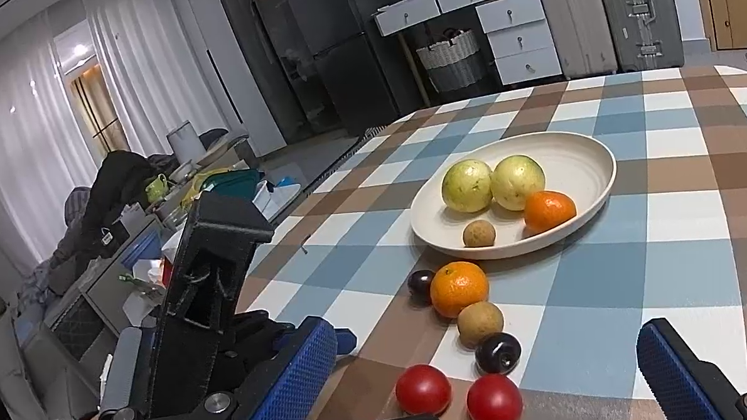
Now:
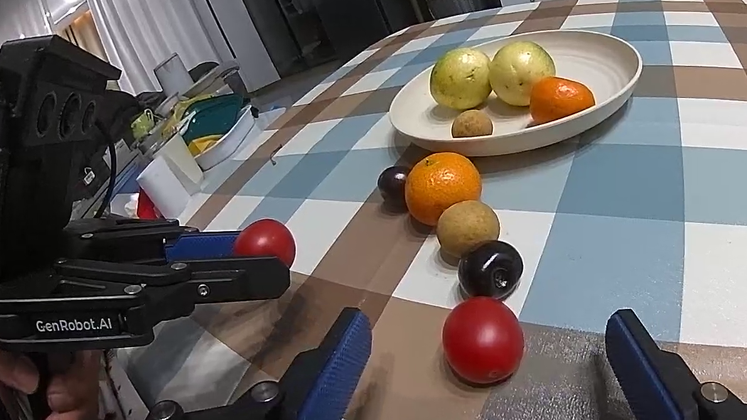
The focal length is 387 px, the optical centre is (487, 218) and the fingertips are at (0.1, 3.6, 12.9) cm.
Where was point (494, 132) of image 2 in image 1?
[497, 242]
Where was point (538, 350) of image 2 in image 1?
[533, 408]
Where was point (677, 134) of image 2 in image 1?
[644, 231]
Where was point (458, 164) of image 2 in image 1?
[471, 272]
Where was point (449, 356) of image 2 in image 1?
[471, 414]
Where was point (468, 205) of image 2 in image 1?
[480, 306]
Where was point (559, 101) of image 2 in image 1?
[547, 214]
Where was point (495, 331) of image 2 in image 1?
[503, 396]
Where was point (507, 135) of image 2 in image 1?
[507, 246]
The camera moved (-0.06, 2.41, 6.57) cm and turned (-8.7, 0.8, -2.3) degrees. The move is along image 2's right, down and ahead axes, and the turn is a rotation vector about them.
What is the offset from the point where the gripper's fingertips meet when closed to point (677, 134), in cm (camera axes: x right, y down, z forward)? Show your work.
Match in image 1: (644, 231)
Lens distortion: too large to triangulate
Depth ≈ 21.6 cm
Right of the camera ≈ 11.8 cm
Down from the camera ≈ -5.2 cm
Offset = (right, down, depth) − fingertips = (11.8, -5.2, 21.6) − (0.1, 3.6, 12.9) = (11.7, -8.8, 8.7) cm
Between the fingers? no
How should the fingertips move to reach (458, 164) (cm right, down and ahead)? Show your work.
Match in image 1: (471, 272)
Lens distortion: small
Without the rotation = (471, 272) rotated by (8.7, -0.8, 2.3) degrees = (465, 212)
Disparity in y = 212 − 164 = 48 px
Pixels from centre = 212 − 218 = -6 px
Depth = (focal length × move down − pixels from centre × move ahead) ÷ disparity = (387 × 2.41 − (-6) × 6.57) ÷ 48 = (932.67 − (-39.42)) ÷ 48 = 972.09 ÷ 48 = 20.3 cm
Right of the camera = (x − centre x) × depth ÷ focal length = (458 − 487) × 20.3 ÷ 387 = -1.5 cm
Down from the camera = (y − centre y) × depth ÷ focal length = (164 − 218) × 20.3 ÷ 387 = -2.8 cm
Offset = (right, down, depth) − fingertips = (-1.5, -2.8, 20.3) − (0.1, 3.6, 12.9) = (-1.6, -6.4, 7.4) cm
Between the fingers? no
